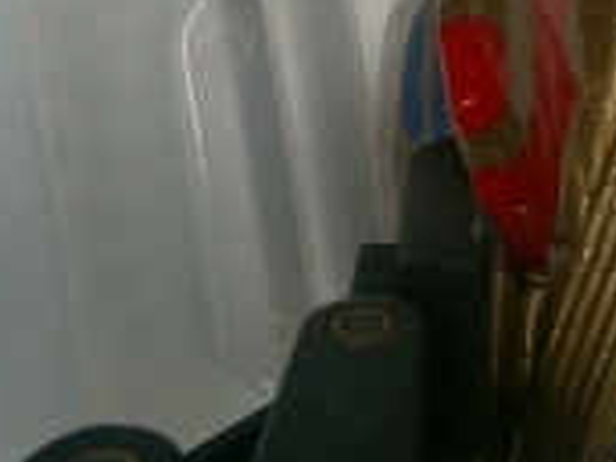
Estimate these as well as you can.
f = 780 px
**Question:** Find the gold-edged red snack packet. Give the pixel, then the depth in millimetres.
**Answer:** (607, 87), 63 mm

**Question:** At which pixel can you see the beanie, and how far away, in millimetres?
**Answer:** I can't tell, because I don't see any beanie.

